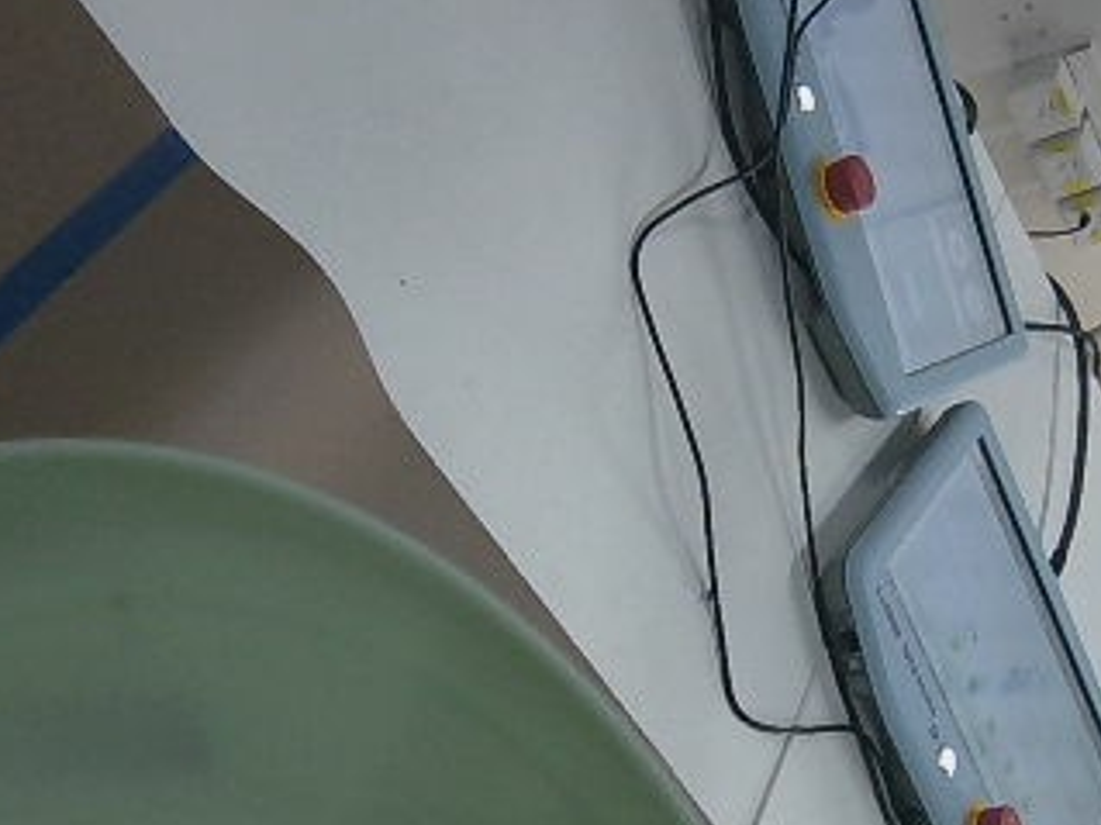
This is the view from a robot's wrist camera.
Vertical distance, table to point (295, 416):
107 mm
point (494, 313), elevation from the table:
0 mm
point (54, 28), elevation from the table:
107 mm
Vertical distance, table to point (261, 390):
108 mm
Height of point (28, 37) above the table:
107 mm
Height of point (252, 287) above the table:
109 mm
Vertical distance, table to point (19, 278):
107 mm
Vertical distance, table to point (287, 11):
0 mm
